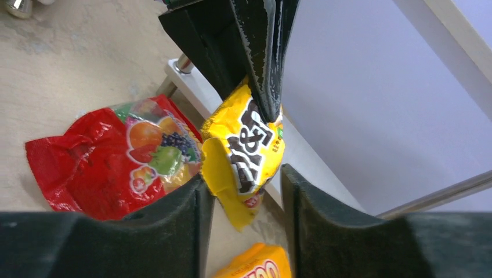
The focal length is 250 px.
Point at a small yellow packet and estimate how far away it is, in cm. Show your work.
Location: (243, 147)
Edges: (204, 123), (270, 178)
Size in pixels = √((270 − 204)² + (178 − 123)²) = 86 px
True size ≈ 4.5 cm
Distance = focal length × true size / size in pixels = 250 × 4.5 / 86 = 13.1 cm
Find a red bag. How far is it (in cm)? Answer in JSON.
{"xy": [122, 158], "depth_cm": 25.8}
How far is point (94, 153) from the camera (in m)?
0.258
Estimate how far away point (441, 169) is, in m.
0.540
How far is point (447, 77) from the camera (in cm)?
51.8
